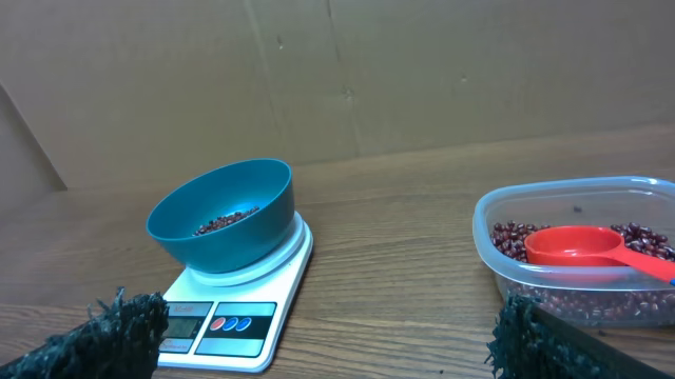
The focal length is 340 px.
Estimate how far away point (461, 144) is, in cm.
59.2
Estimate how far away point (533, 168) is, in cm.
47.2
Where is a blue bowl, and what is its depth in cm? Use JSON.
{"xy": [251, 183], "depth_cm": 46.4}
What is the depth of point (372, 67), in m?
0.568
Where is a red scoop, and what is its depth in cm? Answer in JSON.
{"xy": [561, 245], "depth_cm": 28.0}
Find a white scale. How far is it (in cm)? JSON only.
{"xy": [228, 306], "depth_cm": 34.2}
